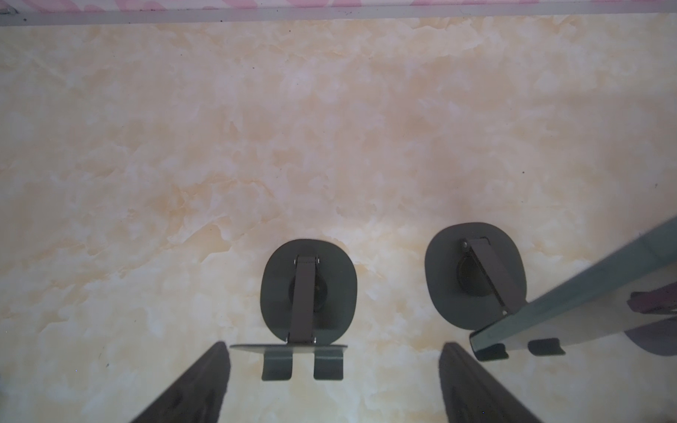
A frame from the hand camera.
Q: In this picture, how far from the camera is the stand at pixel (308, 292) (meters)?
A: 0.182
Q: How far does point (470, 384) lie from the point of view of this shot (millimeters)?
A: 75
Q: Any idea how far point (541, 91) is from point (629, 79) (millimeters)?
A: 84
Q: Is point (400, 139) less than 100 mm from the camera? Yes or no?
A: no
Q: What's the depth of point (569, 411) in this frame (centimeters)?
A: 19.4
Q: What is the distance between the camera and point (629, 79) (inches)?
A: 9.7
